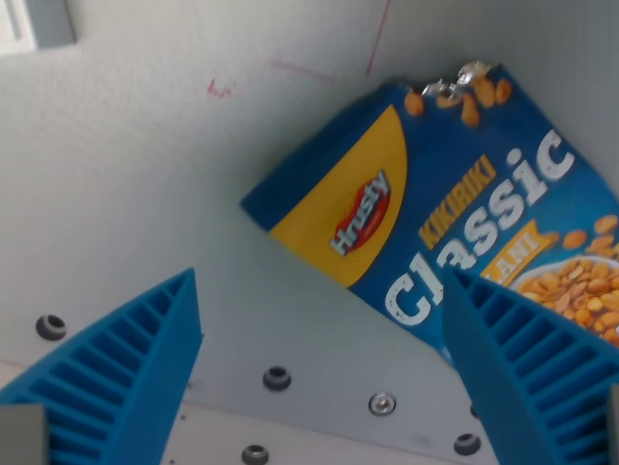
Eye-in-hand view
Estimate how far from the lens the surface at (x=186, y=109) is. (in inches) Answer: About 12.9 inches.
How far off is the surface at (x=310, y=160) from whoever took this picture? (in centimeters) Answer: About 30.9 centimeters.
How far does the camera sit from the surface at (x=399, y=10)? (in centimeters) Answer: About 31.0 centimeters.
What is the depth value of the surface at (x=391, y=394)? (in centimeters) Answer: About 39.5 centimeters.
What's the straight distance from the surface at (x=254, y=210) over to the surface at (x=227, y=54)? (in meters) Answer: About 0.080 meters.
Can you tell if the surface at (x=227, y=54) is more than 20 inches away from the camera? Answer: Nope.
